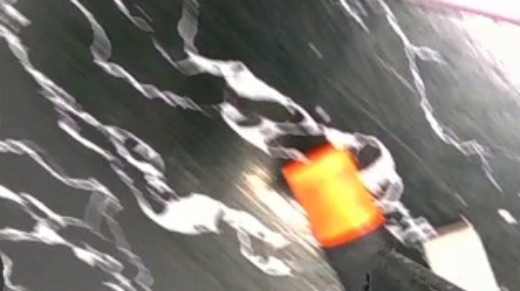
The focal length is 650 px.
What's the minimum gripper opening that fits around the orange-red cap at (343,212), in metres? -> About 0.025 m
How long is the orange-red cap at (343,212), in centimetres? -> About 3.6 cm
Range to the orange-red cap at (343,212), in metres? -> About 0.253 m
